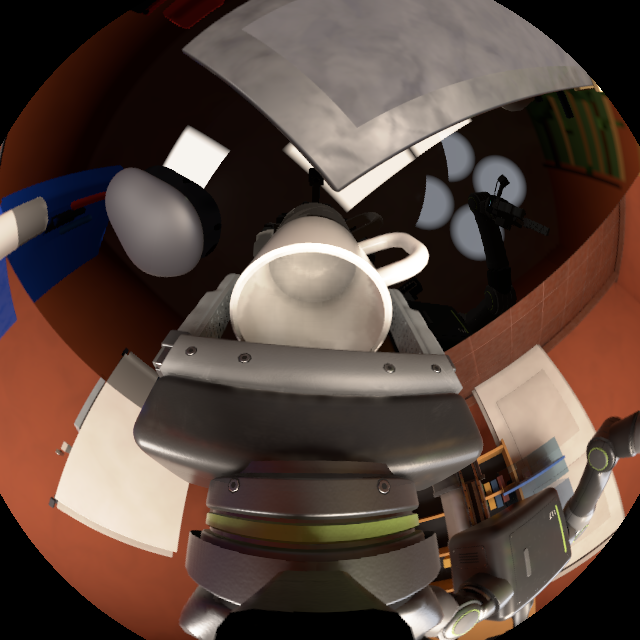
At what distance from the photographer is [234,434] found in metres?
0.05

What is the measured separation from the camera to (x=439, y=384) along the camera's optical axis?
6.9 centimetres

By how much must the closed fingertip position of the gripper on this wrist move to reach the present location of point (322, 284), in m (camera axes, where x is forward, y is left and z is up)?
(0.033, -0.007, 0.011)

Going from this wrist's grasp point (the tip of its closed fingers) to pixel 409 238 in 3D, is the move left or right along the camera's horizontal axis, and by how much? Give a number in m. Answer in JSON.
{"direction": "right", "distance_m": 0.062}

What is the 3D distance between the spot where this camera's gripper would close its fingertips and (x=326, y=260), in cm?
3.6

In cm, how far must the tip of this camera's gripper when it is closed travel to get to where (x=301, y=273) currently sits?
3.4

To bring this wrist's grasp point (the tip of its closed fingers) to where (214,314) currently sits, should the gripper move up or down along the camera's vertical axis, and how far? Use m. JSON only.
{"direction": "down", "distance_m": 0.018}

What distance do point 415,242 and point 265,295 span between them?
115mm

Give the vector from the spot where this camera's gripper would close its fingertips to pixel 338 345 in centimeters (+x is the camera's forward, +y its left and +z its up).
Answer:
(-0.9, -1.8, -3.9)

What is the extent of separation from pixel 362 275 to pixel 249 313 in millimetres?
88

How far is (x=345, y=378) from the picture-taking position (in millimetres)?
69

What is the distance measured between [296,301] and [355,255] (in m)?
0.12

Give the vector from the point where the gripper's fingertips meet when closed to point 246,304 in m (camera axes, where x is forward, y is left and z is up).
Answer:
(-0.034, 0.040, -0.012)

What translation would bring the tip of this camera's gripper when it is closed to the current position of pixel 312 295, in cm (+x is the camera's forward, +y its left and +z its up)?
(3.9, 0.2, 0.1)

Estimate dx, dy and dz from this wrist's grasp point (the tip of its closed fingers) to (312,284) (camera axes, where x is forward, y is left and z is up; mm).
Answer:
(33, 2, 11)

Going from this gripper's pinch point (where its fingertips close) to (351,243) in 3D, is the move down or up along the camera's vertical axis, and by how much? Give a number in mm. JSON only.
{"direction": "up", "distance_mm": 20}

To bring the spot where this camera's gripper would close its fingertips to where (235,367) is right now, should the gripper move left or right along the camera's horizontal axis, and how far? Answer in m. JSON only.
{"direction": "left", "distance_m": 0.023}

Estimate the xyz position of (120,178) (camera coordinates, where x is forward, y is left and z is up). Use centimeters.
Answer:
(10.1, 16.8, 11.9)

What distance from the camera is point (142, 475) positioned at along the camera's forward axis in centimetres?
68.1

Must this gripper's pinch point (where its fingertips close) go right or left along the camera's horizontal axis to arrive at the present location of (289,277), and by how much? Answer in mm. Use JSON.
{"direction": "left", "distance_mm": 22}
